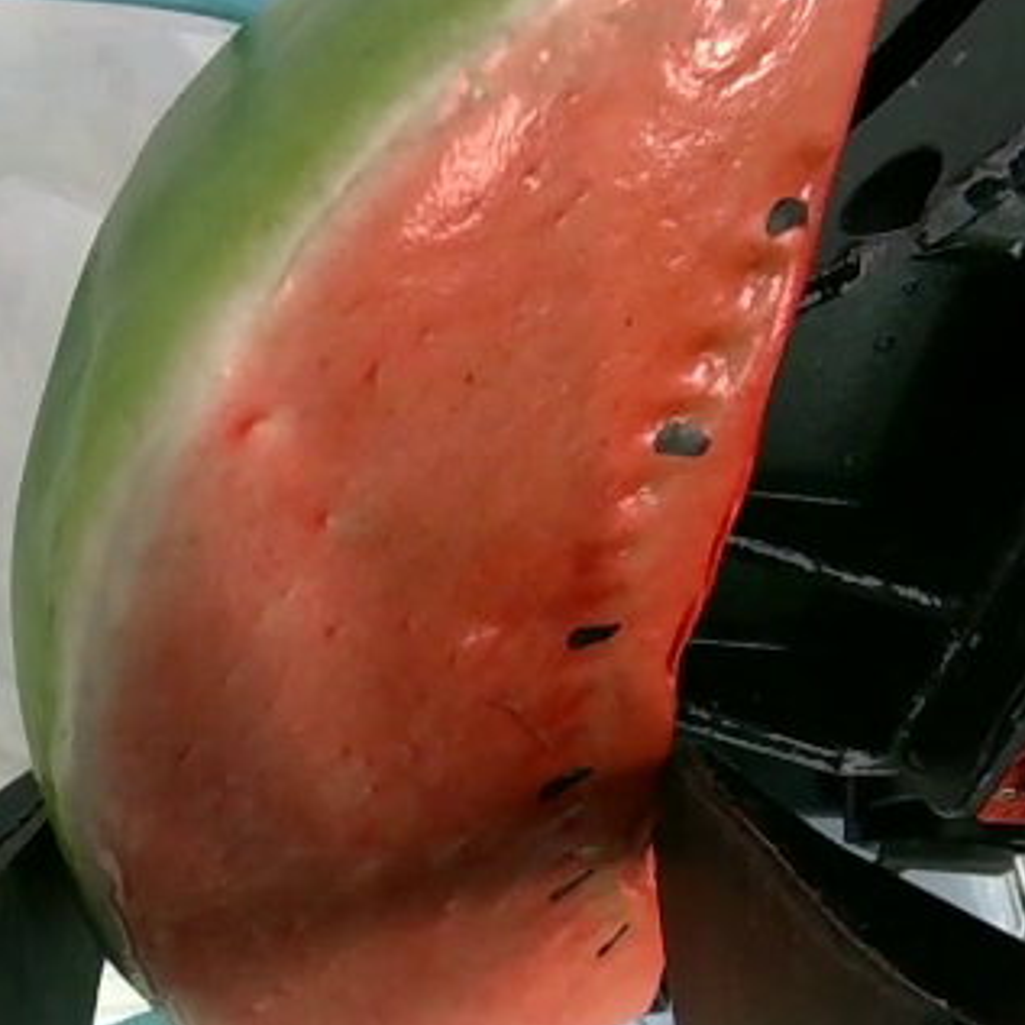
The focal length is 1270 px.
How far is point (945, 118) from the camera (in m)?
0.11
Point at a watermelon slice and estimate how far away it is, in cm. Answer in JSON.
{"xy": [396, 447], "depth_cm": 9.5}
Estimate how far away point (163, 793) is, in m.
0.11
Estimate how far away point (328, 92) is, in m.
0.08
